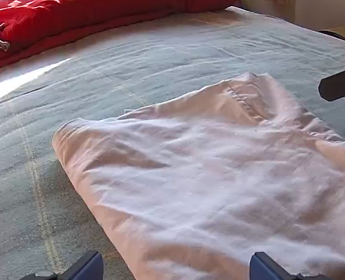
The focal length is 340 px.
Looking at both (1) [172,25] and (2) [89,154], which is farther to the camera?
(1) [172,25]

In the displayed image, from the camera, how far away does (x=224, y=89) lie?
379 mm

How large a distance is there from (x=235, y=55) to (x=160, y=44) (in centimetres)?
16.6

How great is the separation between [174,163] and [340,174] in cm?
14.4

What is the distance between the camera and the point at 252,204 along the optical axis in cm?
23.3

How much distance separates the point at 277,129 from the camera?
31.5 centimetres

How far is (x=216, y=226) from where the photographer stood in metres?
0.216

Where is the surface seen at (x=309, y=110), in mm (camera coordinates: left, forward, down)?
(-172, 403, -41)

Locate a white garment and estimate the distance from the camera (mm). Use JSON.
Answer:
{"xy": [234, 181], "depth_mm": 263}

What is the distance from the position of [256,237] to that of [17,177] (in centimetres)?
24.8

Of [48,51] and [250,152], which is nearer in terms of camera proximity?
[250,152]

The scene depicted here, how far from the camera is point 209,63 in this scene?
557 millimetres

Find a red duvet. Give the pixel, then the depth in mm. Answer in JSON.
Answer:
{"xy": [21, 27], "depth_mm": 746}

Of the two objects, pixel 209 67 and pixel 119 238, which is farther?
pixel 209 67

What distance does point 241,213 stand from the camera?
22.6 cm

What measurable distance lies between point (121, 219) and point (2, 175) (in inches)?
7.23

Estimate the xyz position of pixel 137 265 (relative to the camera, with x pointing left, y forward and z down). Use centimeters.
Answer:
(2.2, 20.1, 7.8)

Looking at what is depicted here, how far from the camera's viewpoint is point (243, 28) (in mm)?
789

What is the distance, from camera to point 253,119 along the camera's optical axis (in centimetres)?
33.6
